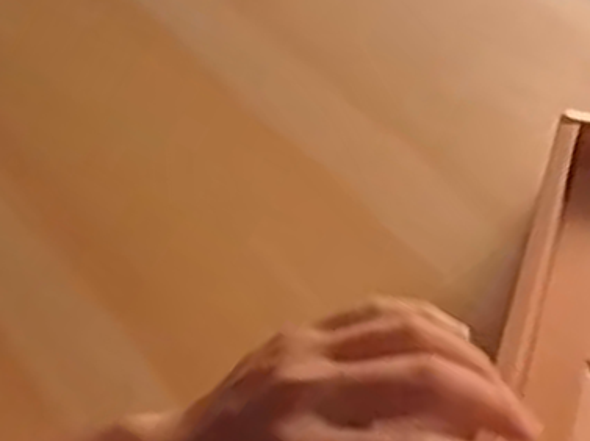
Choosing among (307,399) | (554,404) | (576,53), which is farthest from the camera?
(576,53)

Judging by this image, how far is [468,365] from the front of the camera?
17.29 inches

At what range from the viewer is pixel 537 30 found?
0.803 m

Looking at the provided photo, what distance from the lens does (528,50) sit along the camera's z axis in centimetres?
80.8

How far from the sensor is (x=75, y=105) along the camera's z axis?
83.1 centimetres

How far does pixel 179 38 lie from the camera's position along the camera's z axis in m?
0.834

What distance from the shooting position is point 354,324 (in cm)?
45.4

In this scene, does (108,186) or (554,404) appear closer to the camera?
(554,404)

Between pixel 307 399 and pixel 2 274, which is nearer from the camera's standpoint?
pixel 307 399

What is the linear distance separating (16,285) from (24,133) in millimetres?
116

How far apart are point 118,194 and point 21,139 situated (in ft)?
0.274

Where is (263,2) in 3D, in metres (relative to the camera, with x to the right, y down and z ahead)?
(-0.023, -0.159, 0.833)

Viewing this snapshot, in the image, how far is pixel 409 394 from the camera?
0.423m

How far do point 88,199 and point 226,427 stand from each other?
43.1 cm

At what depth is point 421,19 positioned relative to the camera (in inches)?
32.46

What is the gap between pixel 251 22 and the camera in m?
0.837

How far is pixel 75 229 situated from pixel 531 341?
40.0 centimetres

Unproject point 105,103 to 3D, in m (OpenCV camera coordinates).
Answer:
(-0.140, -0.086, 0.838)

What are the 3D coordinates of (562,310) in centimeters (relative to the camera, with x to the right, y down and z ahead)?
(12.9, 4.3, 58.0)

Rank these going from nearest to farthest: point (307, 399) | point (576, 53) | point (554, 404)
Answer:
1. point (307, 399)
2. point (554, 404)
3. point (576, 53)

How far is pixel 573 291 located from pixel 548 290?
0.012 m

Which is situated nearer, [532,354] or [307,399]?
[307,399]

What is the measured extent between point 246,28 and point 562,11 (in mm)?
219
